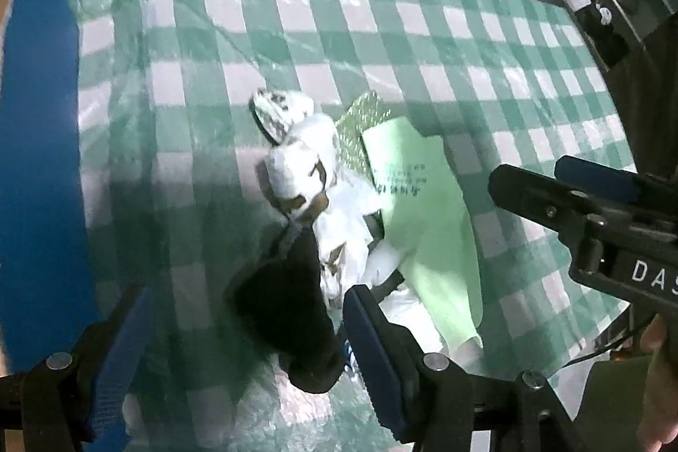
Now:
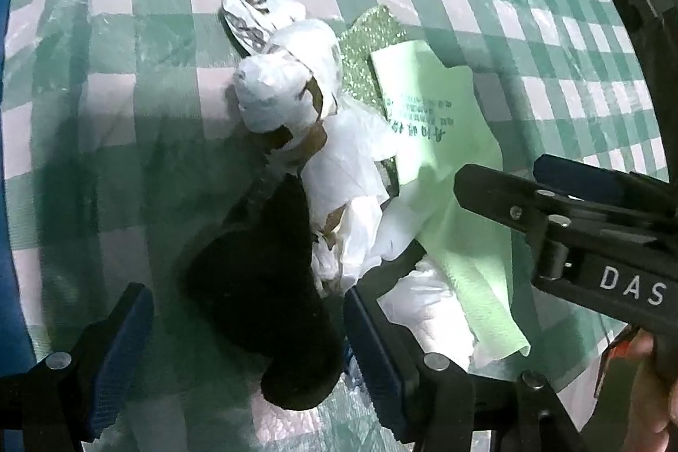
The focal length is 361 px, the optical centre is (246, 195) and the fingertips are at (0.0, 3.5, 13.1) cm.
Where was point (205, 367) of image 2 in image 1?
[246, 365]
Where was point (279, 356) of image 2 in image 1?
[299, 354]
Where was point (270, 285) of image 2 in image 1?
[292, 302]
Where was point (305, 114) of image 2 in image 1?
[314, 185]
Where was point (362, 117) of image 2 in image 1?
[355, 184]
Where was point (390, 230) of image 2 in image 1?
[376, 263]
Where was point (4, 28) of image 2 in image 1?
[76, 104]
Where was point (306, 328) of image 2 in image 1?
[319, 332]
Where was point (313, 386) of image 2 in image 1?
[325, 374]
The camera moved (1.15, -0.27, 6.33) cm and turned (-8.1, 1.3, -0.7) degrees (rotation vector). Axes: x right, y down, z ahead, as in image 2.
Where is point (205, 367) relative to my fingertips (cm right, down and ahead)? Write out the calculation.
Match in image 1: (246, 365)
Lens distortion: large, but it has little effect on this depth
Without the rotation = (246, 365) rotated by (8.1, -1.3, 0.7) degrees = (236, 306)
Disparity in y = 306 - 367 = -61 px
Pixels from centre = 306 - 195 = 111 px
Depth = (focal length * move down - pixels from centre * move ahead) / disparity = (361 * (-0.27) - 111 * 6.33) / (-61) = (-97.47 - 702.63) / (-61) = -800.1 / (-61) = 13.1 cm
Right of the camera ≈ -1.6 cm
Down from the camera ≈ 6.8 cm
Offset = (right, down, depth) - fingertips = (-1.6, 6.8, 13.1) - (0.0, 3.5, 13.1) = (-1.6, 3.3, 0.0) cm
Would closing now pinch that exact spot? no
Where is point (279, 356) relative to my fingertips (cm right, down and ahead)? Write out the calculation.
Match in image 1: (299, 354)
Lens distortion: too large to triangulate
Depth by eye ≈ 12.4 cm
Right of the camera ≈ 1.2 cm
Down from the camera ≈ 6.0 cm
Offset = (right, down, depth) - fingertips = (1.2, 6.0, 12.4) - (0.0, 3.5, 13.1) = (1.2, 2.5, -0.7) cm
Would closing now pinch that exact spot? no
